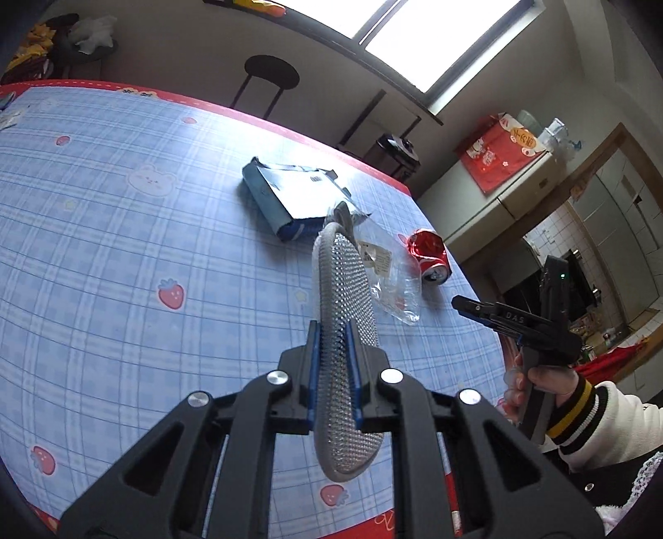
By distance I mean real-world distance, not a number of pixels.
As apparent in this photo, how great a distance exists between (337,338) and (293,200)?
0.227 meters

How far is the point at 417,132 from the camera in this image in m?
1.466

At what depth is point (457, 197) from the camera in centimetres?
158.1

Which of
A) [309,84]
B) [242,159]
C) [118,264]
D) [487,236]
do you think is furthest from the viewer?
[487,236]

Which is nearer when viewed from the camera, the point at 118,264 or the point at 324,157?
the point at 118,264

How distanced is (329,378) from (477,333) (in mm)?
428

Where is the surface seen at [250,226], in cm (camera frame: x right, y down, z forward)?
(-9.6, -4.7, 28.9)

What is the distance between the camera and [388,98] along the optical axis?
1.207 m

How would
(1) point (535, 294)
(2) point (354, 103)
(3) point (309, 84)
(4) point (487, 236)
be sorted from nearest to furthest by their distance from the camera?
(3) point (309, 84)
(2) point (354, 103)
(4) point (487, 236)
(1) point (535, 294)

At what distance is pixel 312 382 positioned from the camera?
0.078m

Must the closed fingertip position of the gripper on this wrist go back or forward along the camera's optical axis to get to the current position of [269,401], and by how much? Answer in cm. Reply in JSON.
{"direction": "back", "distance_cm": 6.5}

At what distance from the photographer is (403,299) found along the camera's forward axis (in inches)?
14.76

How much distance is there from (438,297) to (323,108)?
3.973ft

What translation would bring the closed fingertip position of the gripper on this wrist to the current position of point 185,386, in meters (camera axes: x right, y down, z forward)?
(-0.115, 0.059, 0.030)

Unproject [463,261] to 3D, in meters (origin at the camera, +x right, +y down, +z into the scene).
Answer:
(1.126, -0.039, 1.972)

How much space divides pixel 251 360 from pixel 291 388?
149 millimetres

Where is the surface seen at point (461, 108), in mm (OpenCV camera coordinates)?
(879, -1067, 1323)

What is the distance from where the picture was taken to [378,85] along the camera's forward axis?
112.5 cm

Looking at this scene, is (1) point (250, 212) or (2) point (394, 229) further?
(2) point (394, 229)

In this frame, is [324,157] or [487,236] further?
[487,236]

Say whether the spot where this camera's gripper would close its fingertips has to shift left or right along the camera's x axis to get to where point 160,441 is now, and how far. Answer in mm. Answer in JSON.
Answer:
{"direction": "left", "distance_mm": 45}

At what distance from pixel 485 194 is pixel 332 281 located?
5.583ft

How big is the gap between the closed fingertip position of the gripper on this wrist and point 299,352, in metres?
0.037

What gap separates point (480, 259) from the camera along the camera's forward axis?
1950 mm

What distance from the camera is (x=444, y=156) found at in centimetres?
168.4

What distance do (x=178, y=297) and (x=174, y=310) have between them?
0.043 ft

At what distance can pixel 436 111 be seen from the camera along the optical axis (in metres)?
1.358
